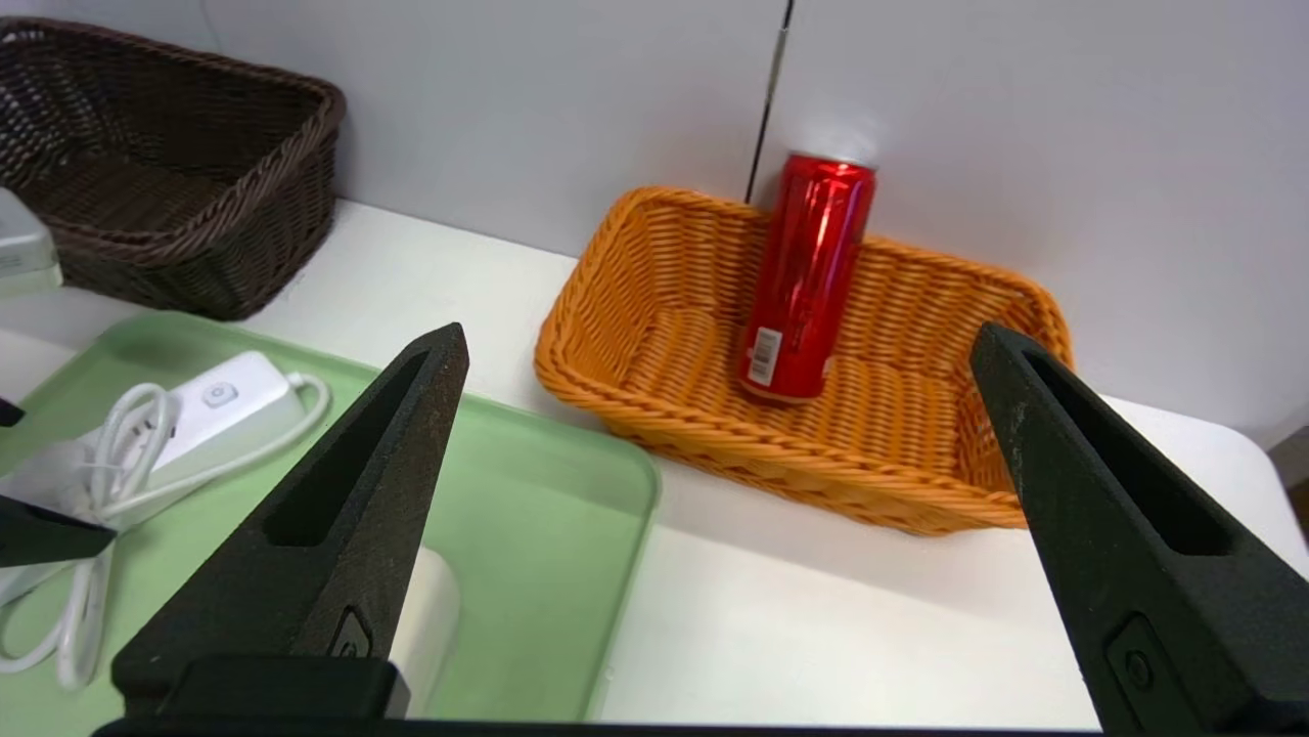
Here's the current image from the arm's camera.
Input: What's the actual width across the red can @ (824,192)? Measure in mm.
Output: 55 mm or so.
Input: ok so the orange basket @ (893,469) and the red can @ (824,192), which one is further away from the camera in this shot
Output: The red can, by depth.
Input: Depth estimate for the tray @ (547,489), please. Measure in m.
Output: I'd say 0.399 m.
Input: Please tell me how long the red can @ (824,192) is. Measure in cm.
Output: I'd put the red can @ (824,192) at 14.4 cm.
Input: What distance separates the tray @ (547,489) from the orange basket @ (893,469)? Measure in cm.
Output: That's roughly 19.7 cm.
